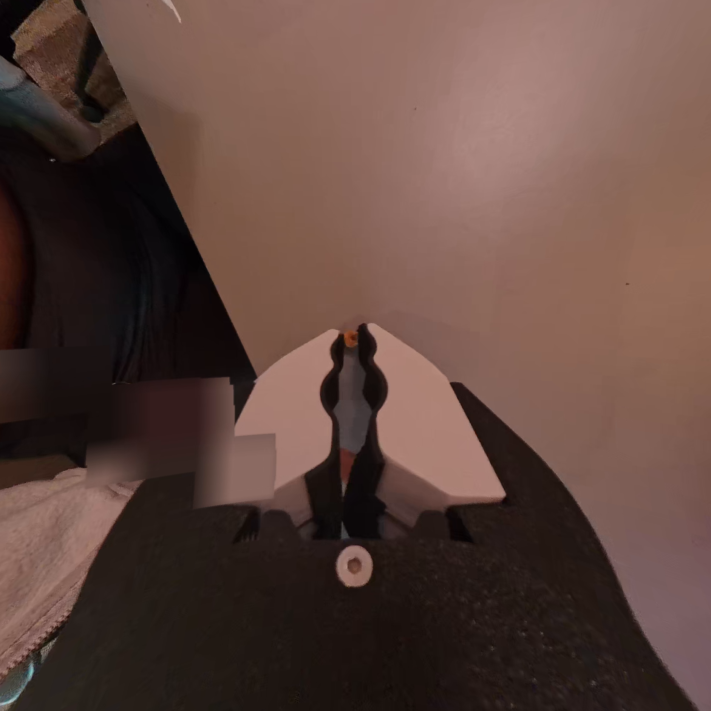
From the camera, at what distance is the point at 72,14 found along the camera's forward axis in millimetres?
1055

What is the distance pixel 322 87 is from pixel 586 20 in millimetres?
122

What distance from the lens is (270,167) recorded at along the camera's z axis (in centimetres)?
15.6

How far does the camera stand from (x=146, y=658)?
40 mm

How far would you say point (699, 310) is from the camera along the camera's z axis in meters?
0.124

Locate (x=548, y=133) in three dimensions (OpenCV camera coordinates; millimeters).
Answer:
(87, -100, 136)

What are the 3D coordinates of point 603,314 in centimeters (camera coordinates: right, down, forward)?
(10.6, -1.8, 13.0)

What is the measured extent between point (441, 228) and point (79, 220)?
0.285 meters

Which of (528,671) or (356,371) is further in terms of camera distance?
(356,371)

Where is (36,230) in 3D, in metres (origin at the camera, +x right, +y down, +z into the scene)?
(-0.235, -0.092, 0.225)

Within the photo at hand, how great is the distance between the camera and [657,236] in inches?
5.02

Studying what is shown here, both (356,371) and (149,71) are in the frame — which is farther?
(149,71)

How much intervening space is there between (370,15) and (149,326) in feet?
0.875

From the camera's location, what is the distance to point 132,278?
0.859ft

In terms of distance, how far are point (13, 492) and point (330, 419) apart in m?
0.273

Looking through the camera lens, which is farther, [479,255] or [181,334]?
[181,334]

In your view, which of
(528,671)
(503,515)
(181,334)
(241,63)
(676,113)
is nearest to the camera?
(528,671)

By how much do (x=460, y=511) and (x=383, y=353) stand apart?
0.190 ft

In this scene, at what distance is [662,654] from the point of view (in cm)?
12.1

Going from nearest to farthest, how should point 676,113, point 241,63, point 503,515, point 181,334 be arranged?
1. point 503,515
2. point 676,113
3. point 241,63
4. point 181,334

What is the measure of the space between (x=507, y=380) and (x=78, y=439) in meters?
0.329

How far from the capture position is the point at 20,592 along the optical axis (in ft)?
0.566

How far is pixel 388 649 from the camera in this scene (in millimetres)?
41
